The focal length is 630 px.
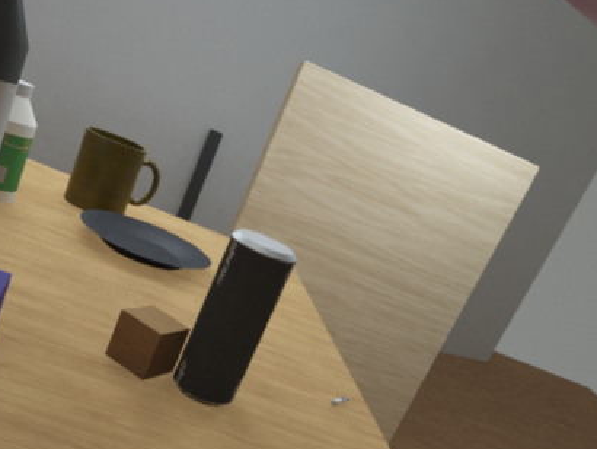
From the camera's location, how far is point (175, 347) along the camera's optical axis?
496mm

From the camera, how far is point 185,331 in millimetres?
499

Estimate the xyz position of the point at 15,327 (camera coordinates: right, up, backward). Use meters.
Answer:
(-0.220, -0.079, -0.465)

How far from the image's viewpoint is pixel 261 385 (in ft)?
1.848

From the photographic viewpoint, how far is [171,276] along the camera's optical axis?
76.3cm

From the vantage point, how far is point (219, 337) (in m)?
0.467

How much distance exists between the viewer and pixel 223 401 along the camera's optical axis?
0.482 m

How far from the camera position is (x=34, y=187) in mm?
888

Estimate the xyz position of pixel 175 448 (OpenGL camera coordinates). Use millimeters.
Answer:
(-83, -149, -402)

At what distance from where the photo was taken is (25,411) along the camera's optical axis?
36.7cm

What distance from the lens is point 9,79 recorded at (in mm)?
614
